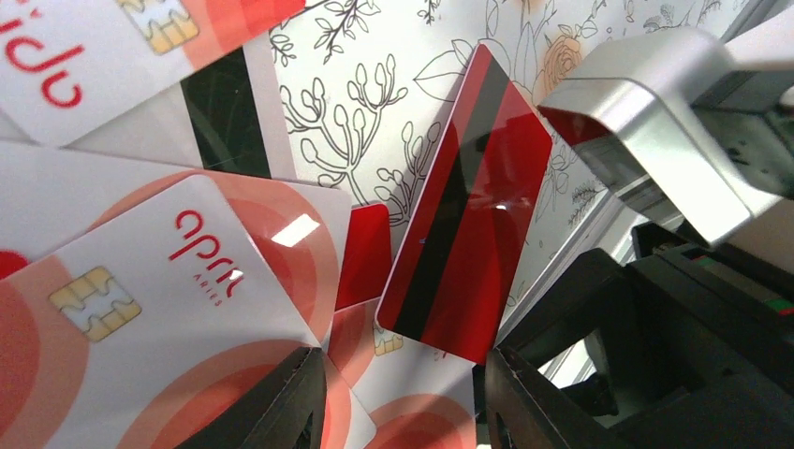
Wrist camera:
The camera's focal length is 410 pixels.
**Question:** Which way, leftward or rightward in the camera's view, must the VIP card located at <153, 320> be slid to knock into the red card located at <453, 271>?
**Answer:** rightward

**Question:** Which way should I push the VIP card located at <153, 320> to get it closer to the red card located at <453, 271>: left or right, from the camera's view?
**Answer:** right

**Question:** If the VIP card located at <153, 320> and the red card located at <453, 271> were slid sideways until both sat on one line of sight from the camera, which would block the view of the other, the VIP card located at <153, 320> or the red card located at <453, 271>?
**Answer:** the VIP card

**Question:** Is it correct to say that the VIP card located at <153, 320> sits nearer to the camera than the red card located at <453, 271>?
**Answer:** yes

